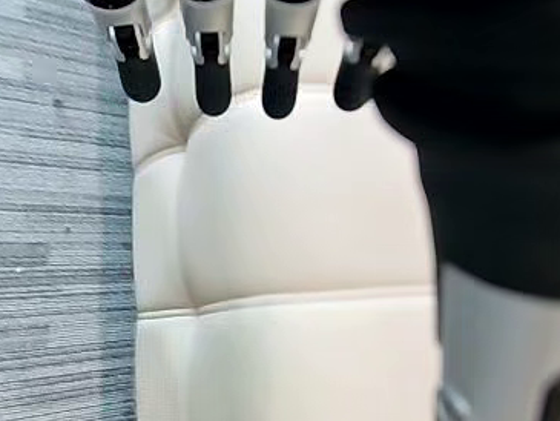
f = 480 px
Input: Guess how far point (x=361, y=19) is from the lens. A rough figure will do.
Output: 62 millimetres
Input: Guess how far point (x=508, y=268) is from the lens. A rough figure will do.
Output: 61 millimetres
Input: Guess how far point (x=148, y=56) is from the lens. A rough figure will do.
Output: 163 millimetres
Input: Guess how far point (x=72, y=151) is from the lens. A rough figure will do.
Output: 656 millimetres
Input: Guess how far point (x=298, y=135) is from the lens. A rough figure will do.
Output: 391 millimetres
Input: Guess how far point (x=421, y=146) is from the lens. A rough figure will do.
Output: 63 millimetres
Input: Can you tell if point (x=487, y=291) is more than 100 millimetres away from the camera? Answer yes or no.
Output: no
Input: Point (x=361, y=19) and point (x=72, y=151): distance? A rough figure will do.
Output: 664 millimetres
